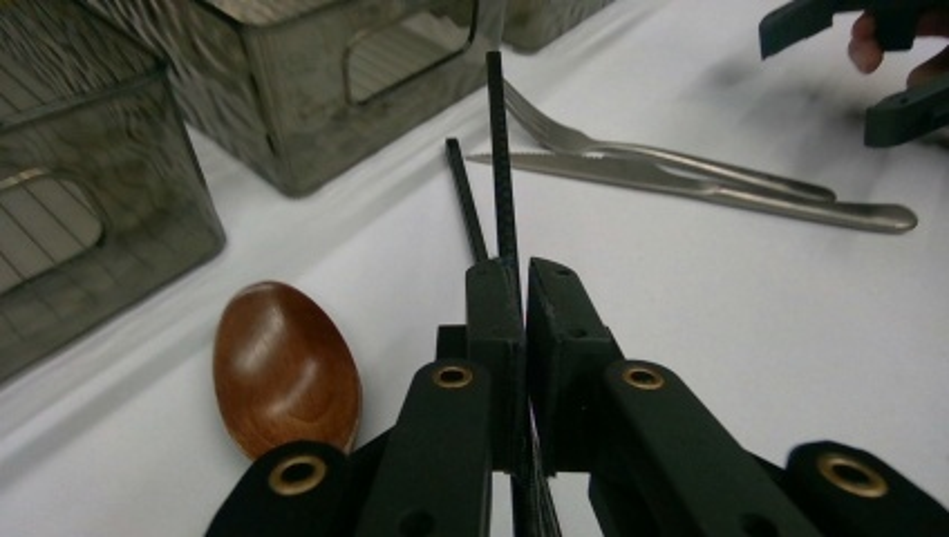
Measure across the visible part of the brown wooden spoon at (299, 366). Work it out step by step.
Real size ≈ 4.3 cm
Endpoints: (213, 373), (353, 363)
Size in the image = sqrt((353 - 213)^2 + (373 - 363)^2) = 140 px
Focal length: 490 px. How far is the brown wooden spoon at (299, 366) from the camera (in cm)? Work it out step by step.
Depth = focal length * real size / size in the image = 490 * 4.3 / 140 = 15.1 cm
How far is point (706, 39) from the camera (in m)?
0.356
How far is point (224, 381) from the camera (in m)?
0.150
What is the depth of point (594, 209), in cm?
23.5
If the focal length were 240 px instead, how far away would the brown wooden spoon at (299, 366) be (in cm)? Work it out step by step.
Depth = focal length * real size / size in the image = 240 * 4.3 / 140 = 7.4 cm
